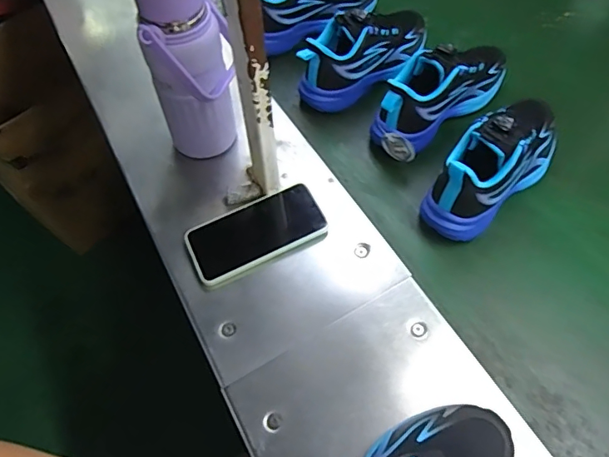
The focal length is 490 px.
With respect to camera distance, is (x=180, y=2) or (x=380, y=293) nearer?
(x=180, y=2)

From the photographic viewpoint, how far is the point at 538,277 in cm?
57.8

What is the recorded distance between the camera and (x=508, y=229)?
616mm

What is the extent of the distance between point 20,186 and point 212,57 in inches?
32.18

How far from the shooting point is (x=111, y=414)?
1.48 metres

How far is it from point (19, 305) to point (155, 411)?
505mm

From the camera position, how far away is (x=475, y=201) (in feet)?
1.81

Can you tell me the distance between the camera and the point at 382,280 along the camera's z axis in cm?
56.4

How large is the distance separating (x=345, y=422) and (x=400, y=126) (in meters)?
0.36

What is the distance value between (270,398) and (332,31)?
0.50m

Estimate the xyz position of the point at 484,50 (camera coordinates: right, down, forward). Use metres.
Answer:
(0.280, -0.278, 0.732)

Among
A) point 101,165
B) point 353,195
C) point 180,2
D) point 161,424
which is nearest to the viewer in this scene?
point 180,2

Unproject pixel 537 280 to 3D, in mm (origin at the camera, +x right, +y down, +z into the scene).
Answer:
(273, 60, 575)

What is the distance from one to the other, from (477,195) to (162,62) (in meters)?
0.38

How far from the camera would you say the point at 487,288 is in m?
0.57

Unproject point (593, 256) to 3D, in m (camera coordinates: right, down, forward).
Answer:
(0.351, 0.033, 0.590)

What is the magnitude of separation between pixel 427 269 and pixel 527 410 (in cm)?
17.2

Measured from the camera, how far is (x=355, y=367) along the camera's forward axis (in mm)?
514

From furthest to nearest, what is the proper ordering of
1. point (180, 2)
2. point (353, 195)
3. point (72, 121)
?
point (72, 121) → point (353, 195) → point (180, 2)

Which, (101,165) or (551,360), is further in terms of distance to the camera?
(101,165)

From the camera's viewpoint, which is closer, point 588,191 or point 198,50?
point 198,50

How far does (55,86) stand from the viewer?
0.95m

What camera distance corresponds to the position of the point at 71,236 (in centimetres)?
132.5
